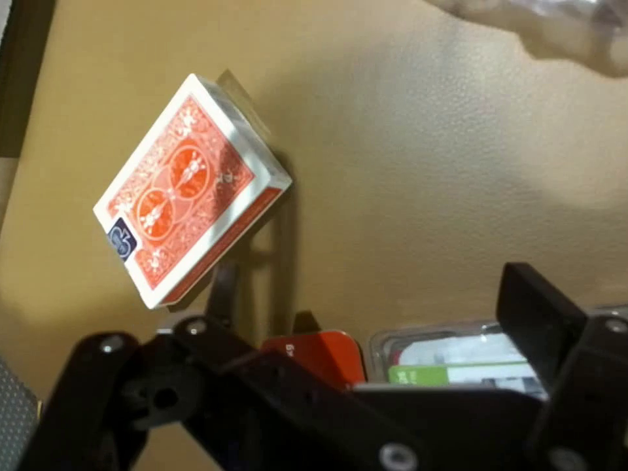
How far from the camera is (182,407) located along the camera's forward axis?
0.373ft

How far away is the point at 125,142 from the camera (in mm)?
291

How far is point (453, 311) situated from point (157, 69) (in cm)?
20.6

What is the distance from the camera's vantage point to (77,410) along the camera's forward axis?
3.33 inches

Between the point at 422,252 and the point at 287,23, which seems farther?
the point at 287,23

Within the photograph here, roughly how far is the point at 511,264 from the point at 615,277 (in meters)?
0.033

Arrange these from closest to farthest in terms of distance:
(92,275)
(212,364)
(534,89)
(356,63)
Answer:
1. (212,364)
2. (534,89)
3. (356,63)
4. (92,275)

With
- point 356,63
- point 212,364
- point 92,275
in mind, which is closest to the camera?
point 212,364

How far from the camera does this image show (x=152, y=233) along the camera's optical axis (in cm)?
22.6

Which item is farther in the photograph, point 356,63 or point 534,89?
point 356,63

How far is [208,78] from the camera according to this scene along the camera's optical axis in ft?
0.795

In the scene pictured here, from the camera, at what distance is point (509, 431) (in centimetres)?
8.8

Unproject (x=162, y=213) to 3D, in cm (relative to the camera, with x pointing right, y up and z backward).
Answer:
(-7.2, 1.0, -22.2)

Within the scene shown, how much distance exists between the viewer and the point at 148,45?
27.3 centimetres

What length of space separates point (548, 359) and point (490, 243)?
0.167 ft

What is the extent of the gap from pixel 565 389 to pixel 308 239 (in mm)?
133

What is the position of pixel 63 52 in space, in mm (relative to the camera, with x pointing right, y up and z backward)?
(-180, 131, -335)

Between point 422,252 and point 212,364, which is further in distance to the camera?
point 422,252

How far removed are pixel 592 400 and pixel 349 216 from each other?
12.4 cm

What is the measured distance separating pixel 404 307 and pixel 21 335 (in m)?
0.342

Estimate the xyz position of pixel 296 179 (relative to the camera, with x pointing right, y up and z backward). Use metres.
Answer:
(-0.008, 0.025, -0.214)

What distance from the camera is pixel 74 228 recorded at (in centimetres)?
33.3

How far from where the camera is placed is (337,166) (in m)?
0.204
